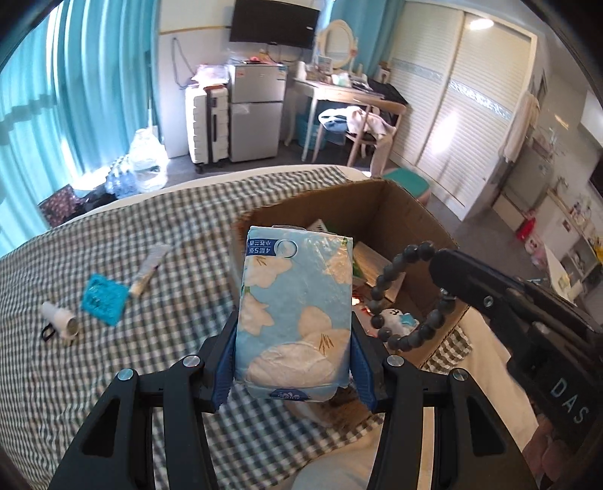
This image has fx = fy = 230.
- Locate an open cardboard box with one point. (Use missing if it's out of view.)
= x=380, y=203
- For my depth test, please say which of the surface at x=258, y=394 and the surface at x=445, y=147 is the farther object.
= surface at x=445, y=147
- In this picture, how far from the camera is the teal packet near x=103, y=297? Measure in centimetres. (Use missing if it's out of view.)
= 28.8
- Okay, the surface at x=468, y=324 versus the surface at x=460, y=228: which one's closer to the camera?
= surface at x=468, y=324
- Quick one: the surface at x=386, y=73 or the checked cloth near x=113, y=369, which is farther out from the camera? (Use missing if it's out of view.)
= surface at x=386, y=73
